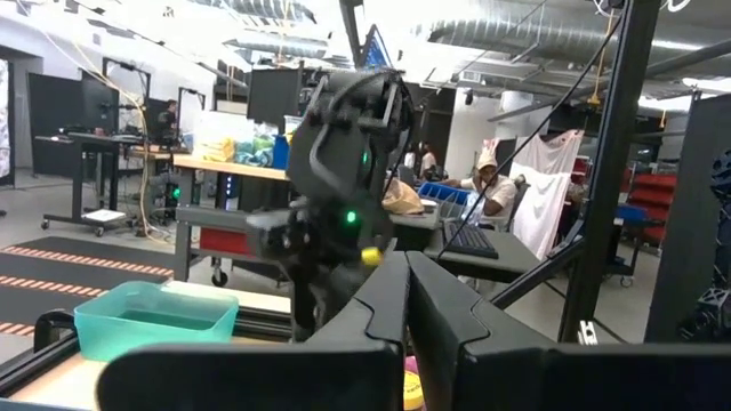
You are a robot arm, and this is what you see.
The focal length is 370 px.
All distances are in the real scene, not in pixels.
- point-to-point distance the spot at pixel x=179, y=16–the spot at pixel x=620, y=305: 6.11 m
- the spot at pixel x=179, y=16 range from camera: 4.80 m
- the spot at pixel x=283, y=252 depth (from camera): 0.32 m
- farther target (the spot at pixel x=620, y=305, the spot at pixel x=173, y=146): the spot at pixel x=173, y=146
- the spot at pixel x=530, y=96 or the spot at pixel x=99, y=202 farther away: the spot at pixel x=530, y=96
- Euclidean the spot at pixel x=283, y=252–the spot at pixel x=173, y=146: 4.88 m
